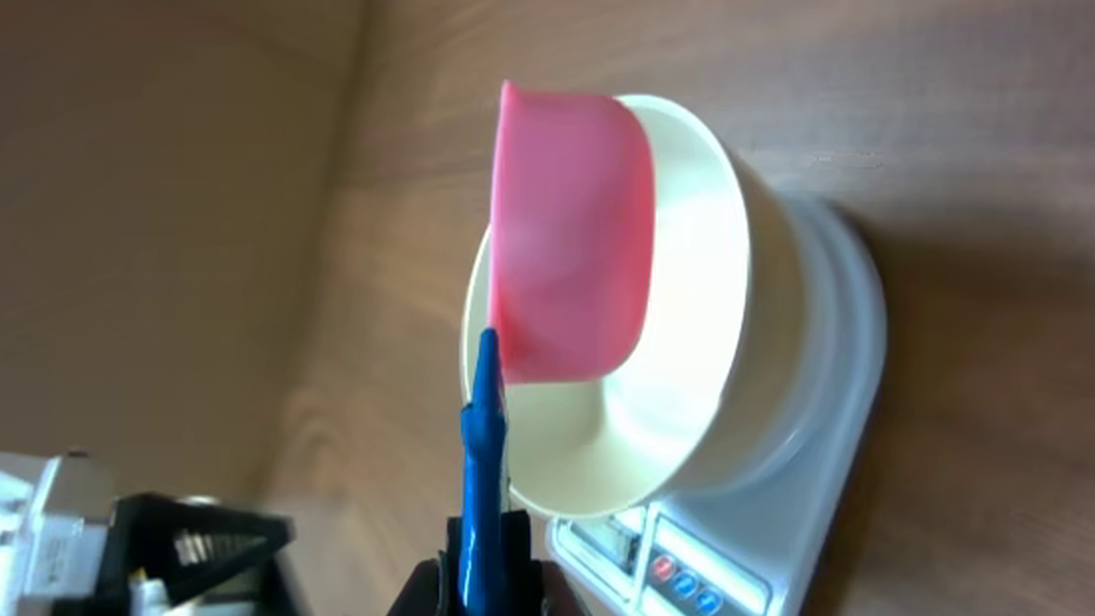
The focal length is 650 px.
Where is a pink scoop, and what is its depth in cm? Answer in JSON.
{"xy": [573, 185], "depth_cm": 13.4}
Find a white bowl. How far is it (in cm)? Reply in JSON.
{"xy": [609, 434], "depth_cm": 31.6}
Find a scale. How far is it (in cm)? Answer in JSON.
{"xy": [696, 563], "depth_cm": 29.0}
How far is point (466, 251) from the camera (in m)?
0.558
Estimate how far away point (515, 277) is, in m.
0.135
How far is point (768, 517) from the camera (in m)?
0.260
